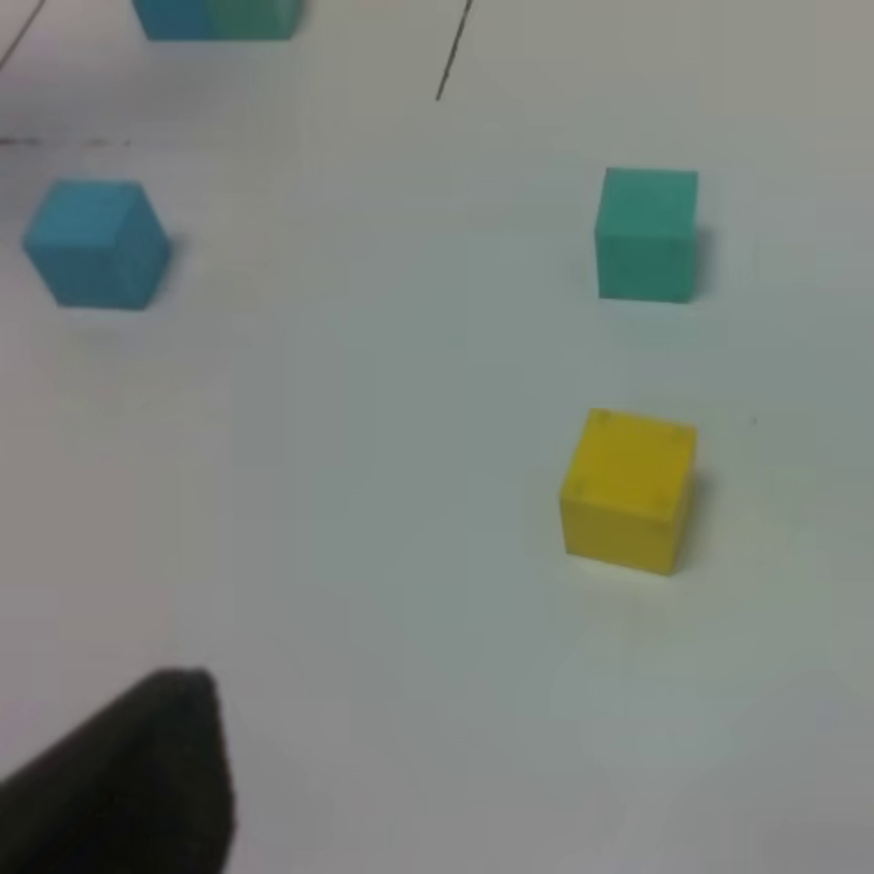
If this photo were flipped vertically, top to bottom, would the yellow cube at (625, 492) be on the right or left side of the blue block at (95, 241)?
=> right
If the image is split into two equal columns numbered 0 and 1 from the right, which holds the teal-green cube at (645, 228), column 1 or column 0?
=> column 0
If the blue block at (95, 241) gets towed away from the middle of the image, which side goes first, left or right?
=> left
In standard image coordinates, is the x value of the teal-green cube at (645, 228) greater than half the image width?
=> yes
